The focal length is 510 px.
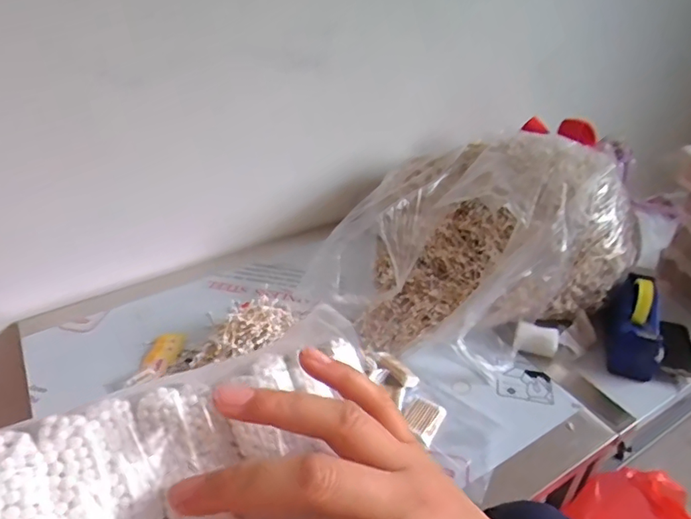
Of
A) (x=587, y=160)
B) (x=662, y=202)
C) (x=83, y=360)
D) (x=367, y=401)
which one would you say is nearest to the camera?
(x=367, y=401)

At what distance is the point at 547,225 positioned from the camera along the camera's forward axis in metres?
0.954

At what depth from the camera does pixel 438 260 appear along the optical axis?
112.6cm

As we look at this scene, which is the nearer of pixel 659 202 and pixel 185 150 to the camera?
pixel 185 150

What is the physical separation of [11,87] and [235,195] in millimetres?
496

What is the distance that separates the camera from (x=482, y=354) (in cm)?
94.4

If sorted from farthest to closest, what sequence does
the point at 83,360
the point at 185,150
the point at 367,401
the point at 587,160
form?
1. the point at 185,150
2. the point at 587,160
3. the point at 83,360
4. the point at 367,401

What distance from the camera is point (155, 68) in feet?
3.760

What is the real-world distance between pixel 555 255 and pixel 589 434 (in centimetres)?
31.3

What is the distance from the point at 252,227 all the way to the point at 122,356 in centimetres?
43.5

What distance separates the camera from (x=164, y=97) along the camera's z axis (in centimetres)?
116.7

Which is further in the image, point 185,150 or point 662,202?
point 662,202

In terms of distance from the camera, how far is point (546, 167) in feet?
3.482

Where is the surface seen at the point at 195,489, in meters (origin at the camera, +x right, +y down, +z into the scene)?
(-0.055, 0.085, 0.189)

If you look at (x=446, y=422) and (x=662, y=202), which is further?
(x=662, y=202)

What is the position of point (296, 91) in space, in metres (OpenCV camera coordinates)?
(-0.121, -0.409, 1.254)

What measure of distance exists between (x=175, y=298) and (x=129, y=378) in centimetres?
22.8

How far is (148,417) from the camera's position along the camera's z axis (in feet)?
0.680

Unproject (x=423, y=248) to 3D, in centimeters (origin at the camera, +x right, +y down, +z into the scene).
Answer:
(17.0, -2.4, 112.2)

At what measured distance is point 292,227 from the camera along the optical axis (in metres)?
1.266

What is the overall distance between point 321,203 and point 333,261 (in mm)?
277

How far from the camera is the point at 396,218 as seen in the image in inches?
41.90

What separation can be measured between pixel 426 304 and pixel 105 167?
77.0cm
